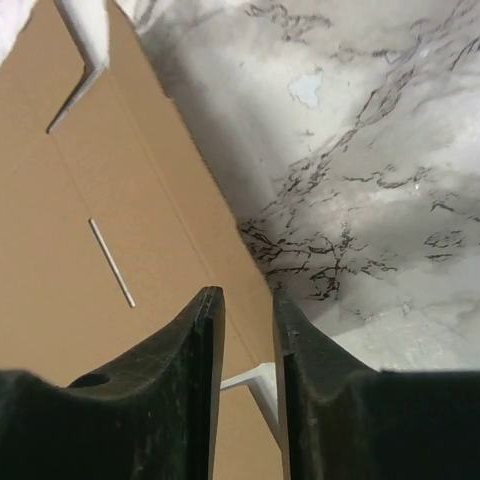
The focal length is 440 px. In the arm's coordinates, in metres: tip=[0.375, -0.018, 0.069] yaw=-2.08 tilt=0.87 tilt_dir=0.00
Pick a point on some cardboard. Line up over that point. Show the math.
Cardboard: pixel (37, 250)
Going straight down, the gripper lands at: (312, 268)
Gap right in the picture ≈ -0.201 m
Gap up in the picture ≈ -0.006 m (measured in the arm's xy plane; from this camera angle, the point appears above the landing spot)
Picture right, in the arm's axes = (cos(yaw), sin(yaw)) = (cos(-2.08), sin(-2.08)) = (-0.487, -0.873)
Picture up, in the arm's axes = (-sin(yaw), cos(yaw)) = (0.873, -0.487)
Move = gap right × picture right + gap up × picture up = -0.201 × (-0.487, -0.873) + (-0.006) × (0.873, -0.487) = (0.093, 0.178) m
New position = tip + move = (0.375, -0.018) + (0.093, 0.178) = (0.468, 0.160) m
Distance to move = √(0.093² + 0.178²) = 0.201 m
Lined up already (within 0.02 m)? 0.201 ≥ 0.02, so no
